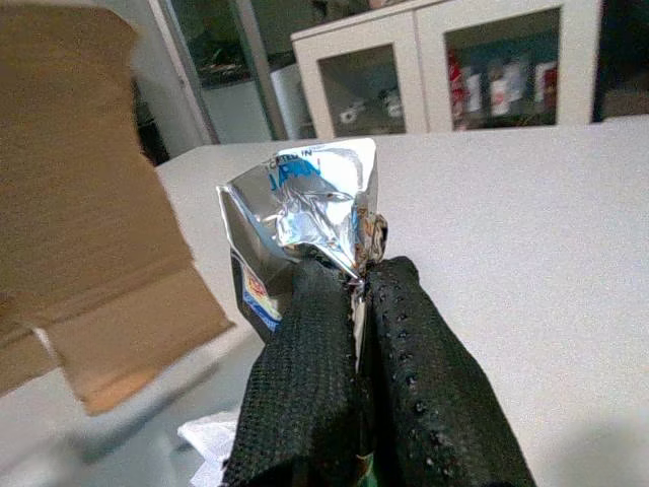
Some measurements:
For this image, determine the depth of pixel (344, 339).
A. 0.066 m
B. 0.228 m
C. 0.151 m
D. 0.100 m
A

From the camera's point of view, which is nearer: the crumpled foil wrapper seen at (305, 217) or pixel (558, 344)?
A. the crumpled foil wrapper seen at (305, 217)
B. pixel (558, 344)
A

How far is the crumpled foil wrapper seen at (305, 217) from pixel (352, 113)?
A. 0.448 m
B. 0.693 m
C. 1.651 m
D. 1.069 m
D

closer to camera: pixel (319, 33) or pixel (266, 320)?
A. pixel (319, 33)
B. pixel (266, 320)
B

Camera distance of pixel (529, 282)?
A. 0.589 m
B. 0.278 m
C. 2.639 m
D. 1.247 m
B

